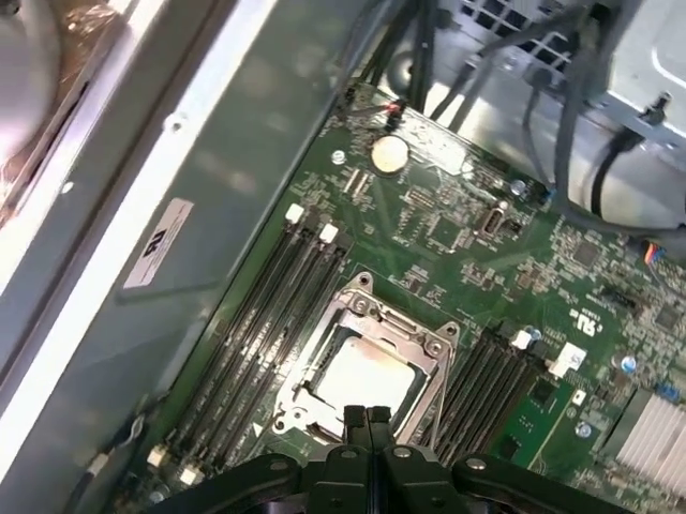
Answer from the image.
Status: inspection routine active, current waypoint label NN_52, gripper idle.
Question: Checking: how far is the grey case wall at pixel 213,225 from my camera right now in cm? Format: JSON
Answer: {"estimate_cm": 16.3}

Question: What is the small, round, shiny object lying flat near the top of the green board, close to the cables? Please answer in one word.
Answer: Battery

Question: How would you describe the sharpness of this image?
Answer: Slightly soft and grainy

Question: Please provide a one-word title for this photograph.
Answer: Motherboard

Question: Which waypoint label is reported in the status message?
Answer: The reported waypoint label is NN_52.

